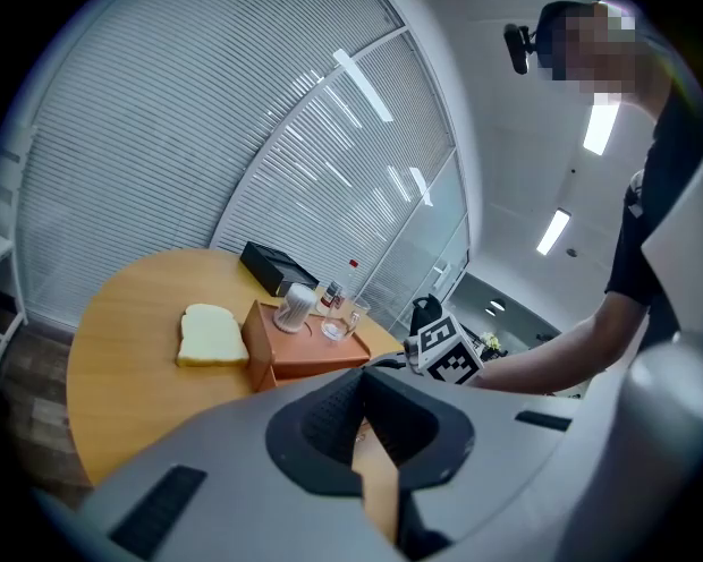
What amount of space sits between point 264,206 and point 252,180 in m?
0.13

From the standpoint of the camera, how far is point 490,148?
1577mm

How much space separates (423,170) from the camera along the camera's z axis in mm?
1161

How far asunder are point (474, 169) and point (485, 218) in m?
1.65

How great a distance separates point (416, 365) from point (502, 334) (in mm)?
5409

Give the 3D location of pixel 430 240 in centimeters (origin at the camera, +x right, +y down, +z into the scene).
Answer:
(89.1, -45.8, 179.7)

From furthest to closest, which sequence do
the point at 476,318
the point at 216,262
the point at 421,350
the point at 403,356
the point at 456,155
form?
the point at 476,318, the point at 456,155, the point at 216,262, the point at 403,356, the point at 421,350

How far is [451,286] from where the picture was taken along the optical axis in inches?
143.57

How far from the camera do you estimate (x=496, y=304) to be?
3.82 meters

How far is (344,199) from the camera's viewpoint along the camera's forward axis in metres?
0.93

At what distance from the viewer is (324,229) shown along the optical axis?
0.96 metres

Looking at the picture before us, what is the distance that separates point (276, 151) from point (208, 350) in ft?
2.58

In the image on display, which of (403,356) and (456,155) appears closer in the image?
(403,356)

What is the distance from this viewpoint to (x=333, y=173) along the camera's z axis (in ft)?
2.67

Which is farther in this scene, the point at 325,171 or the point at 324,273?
the point at 324,273

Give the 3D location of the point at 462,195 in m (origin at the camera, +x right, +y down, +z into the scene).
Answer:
(1.365, -1.068, 1.754)

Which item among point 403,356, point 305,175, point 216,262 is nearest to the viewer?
point 403,356

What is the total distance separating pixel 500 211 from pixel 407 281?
2520mm

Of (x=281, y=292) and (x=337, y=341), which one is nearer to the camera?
(x=337, y=341)

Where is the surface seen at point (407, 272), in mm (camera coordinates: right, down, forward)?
(619, -94, 1823)

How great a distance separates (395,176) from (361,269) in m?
0.73

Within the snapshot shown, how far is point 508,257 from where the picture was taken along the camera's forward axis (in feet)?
10.19

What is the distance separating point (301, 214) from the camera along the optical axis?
835 millimetres
